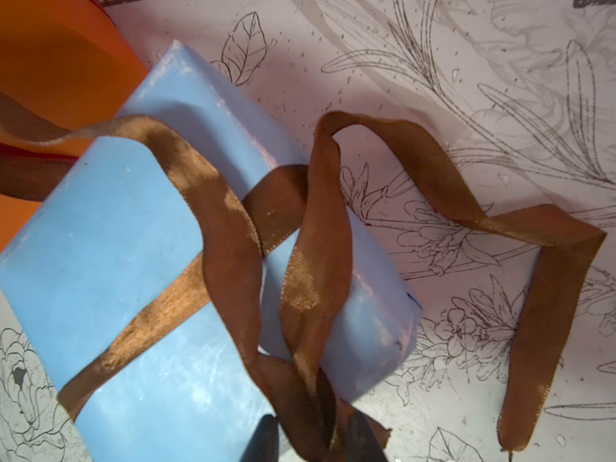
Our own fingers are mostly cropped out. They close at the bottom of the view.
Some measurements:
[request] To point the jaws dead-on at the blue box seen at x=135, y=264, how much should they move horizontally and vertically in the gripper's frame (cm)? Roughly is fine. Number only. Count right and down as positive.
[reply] (-7, -3)
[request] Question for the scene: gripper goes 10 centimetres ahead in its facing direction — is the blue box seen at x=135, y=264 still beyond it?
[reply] no
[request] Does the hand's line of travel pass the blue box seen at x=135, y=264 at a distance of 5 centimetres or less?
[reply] no
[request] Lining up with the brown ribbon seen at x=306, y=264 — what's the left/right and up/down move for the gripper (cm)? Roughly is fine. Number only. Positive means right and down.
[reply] (+0, -4)
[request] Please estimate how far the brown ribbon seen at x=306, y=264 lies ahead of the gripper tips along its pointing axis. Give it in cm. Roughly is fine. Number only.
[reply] 2
